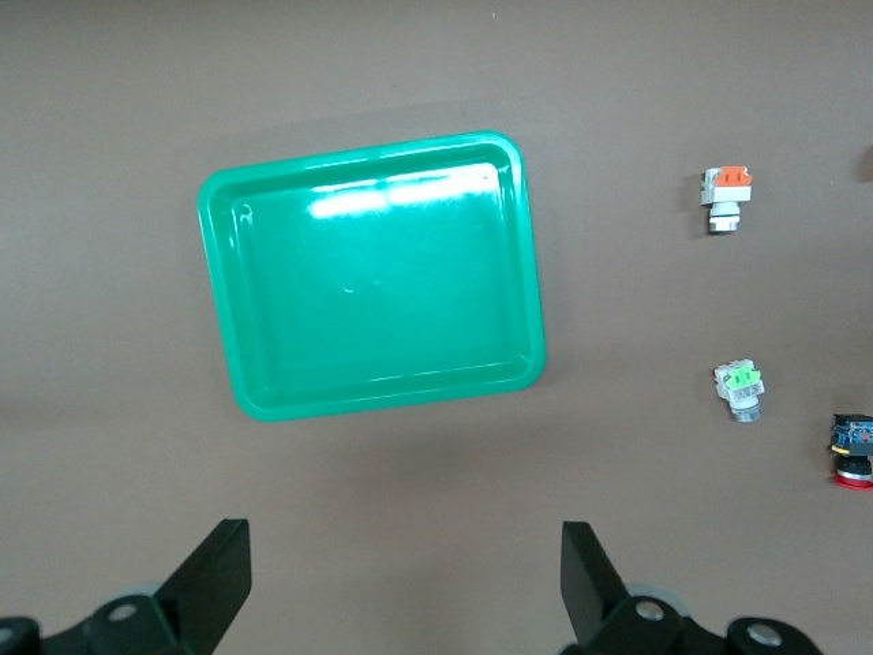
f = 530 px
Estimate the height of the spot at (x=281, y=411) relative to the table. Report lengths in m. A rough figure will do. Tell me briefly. Its height is 0.02 m.
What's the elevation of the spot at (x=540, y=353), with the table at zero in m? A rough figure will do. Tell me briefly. Its height is 0.03 m.
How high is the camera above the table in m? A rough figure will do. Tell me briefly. It's 0.57 m up.
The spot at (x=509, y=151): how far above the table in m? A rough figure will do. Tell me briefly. Its height is 0.03 m.
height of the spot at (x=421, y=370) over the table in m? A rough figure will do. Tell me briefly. It's 0.00 m up.
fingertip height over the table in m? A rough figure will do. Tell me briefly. The drop is 0.42 m.
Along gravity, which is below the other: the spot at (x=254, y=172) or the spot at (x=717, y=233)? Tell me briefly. The spot at (x=717, y=233) is lower.
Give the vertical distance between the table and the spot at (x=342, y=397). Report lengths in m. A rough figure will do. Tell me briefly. It's 0.02 m up.
